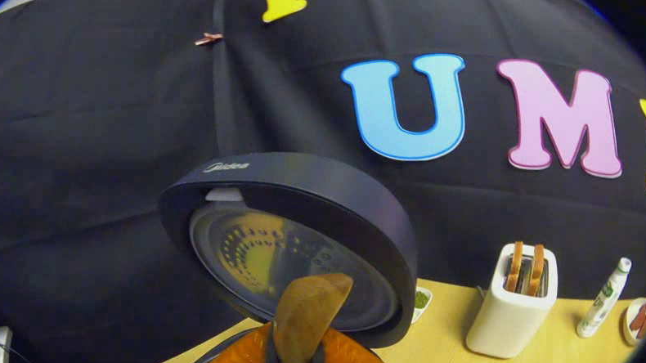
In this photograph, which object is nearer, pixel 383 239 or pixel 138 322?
pixel 383 239

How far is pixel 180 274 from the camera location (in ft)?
3.04

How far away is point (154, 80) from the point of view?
80.3 centimetres

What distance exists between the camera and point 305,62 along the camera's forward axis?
77.7 cm

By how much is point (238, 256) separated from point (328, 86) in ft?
2.23

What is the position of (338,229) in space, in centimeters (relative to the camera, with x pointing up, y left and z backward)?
(-2.6, -0.8, -12.7)

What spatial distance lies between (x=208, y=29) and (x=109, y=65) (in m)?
0.50

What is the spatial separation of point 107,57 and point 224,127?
2.039 ft

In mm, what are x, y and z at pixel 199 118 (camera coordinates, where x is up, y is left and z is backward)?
(304, 497, -968)

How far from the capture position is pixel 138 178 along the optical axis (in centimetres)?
79.7

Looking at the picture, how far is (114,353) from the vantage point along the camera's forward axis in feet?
1.92

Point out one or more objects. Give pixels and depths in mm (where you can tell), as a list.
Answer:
- white toaster (512, 308)
- small dish (421, 298): 520 mm
- wooden spoon (308, 308): 100 mm
- small bottle (602, 298)
- lid (291, 235)
- plate (639, 320)

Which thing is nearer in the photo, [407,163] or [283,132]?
[407,163]

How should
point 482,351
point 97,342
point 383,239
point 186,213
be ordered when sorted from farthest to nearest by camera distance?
point 97,342
point 482,351
point 186,213
point 383,239

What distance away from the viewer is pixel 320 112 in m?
0.80

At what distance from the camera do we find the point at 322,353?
0.294 ft

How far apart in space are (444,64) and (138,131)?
1020 mm

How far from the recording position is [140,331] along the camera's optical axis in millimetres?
721
